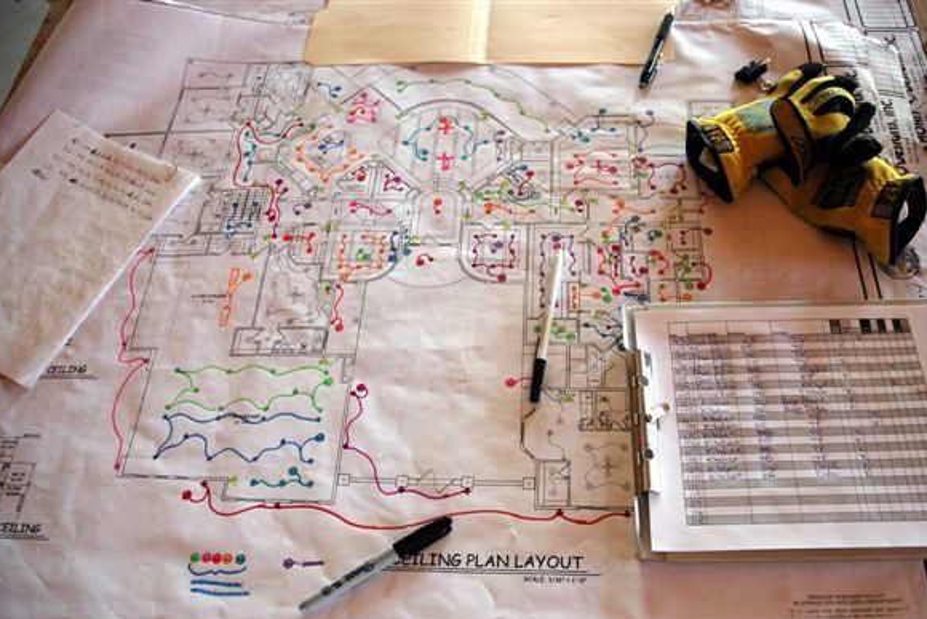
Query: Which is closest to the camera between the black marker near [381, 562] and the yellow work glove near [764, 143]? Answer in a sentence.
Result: Weighing the black marker near [381, 562] against the yellow work glove near [764, 143] for camera distance, the nearer is the black marker.
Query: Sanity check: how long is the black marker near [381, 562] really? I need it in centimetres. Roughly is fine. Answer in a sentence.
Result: At its longest, the black marker near [381, 562] measures roughly 15 centimetres.
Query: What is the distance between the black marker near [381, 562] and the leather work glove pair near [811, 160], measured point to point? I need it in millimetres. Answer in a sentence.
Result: Measured point to point, the black marker near [381, 562] and the leather work glove pair near [811, 160] are 537 millimetres apart.
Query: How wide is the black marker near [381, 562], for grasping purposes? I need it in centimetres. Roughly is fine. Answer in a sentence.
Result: To grasp the black marker near [381, 562], the gripper must open about 1 centimetre.
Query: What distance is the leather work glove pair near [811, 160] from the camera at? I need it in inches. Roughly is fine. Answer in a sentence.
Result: Measured from the camera, the leather work glove pair near [811, 160] is 32 inches away.
